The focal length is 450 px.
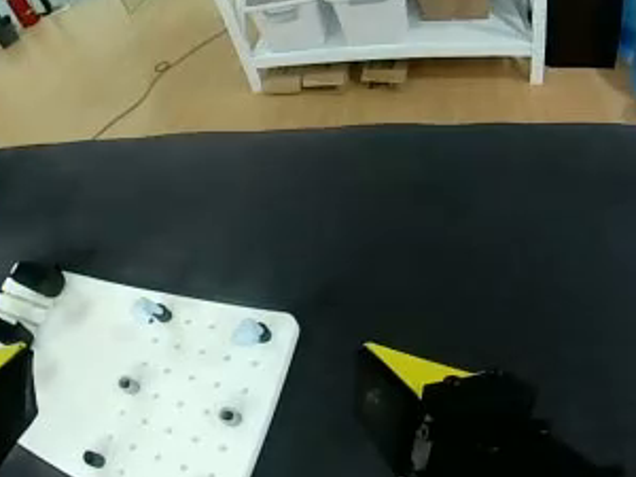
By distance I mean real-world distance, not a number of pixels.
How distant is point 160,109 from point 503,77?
4.861 feet

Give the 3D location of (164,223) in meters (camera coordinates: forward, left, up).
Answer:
(0.387, 0.137, 0.013)

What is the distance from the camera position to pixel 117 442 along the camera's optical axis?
26.1cm

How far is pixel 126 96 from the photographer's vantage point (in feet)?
6.687

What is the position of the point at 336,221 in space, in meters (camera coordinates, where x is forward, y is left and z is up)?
(0.352, -0.014, 0.013)

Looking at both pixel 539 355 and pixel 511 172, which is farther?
pixel 511 172

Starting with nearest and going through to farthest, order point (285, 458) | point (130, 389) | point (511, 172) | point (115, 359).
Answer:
point (285, 458), point (130, 389), point (115, 359), point (511, 172)

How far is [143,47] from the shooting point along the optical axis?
92.33 inches

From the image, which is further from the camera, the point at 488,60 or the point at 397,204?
the point at 488,60

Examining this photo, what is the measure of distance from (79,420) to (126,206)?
219 millimetres

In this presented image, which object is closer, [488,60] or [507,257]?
[507,257]

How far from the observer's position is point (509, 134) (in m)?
0.367

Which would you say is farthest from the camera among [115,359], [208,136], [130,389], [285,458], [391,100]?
[391,100]

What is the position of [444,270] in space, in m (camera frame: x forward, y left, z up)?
(0.308, -0.090, -0.023)

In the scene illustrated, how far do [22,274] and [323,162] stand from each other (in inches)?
11.43

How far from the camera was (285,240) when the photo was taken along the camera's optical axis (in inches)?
13.81

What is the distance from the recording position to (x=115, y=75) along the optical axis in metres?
2.209

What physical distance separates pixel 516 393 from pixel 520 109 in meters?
1.577

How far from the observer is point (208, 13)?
2400mm

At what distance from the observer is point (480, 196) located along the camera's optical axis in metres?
0.337

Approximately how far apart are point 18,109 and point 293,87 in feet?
6.272

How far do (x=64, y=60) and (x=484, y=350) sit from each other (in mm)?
3215

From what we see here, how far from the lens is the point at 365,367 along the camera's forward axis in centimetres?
10.8
